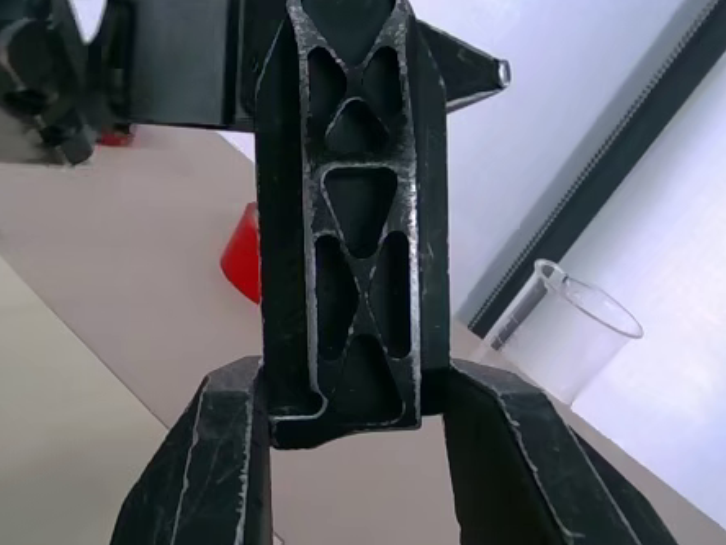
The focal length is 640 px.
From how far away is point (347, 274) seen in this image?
0.090 m

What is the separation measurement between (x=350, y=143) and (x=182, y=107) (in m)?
0.045

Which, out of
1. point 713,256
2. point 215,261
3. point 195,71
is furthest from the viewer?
point 713,256

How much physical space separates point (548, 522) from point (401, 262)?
0.129 feet

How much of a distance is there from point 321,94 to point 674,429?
728 millimetres

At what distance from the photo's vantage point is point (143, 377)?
1.087 feet

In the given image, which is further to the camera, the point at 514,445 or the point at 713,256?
the point at 713,256

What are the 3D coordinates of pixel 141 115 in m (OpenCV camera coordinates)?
(-0.043, -0.030, 0.123)

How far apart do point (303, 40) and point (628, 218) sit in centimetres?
71.9

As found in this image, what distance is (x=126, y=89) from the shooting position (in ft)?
0.385

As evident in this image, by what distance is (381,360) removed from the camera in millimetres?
93

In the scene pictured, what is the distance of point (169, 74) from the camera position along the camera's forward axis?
0.400ft

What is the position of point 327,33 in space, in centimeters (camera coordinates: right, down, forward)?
(-0.5, -3.4, 9.2)

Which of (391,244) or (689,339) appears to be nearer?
(391,244)

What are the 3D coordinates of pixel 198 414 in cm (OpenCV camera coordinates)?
(-1.9, 1.6, 7.3)

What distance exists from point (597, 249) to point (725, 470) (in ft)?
0.870

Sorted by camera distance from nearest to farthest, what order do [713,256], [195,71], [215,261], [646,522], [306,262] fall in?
[646,522] → [306,262] → [195,71] → [215,261] → [713,256]

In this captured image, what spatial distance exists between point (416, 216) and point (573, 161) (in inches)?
28.68

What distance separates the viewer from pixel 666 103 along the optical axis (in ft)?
2.295

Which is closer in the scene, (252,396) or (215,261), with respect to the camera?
(252,396)

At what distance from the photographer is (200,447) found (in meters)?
0.068

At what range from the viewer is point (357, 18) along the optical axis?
0.093 meters

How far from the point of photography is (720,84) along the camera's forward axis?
0.694 metres
